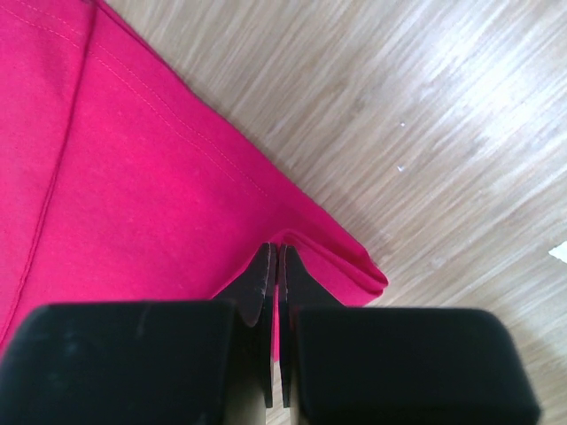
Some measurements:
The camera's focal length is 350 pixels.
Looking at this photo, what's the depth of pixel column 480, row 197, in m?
Roughly 0.163 m

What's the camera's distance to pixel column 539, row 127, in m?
Roughly 0.147 m

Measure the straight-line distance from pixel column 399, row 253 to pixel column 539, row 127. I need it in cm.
Roughly 8.4 cm

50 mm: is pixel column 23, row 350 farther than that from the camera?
Nope

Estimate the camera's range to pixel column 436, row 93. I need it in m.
Roughly 0.149 m

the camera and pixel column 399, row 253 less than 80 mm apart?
Nope

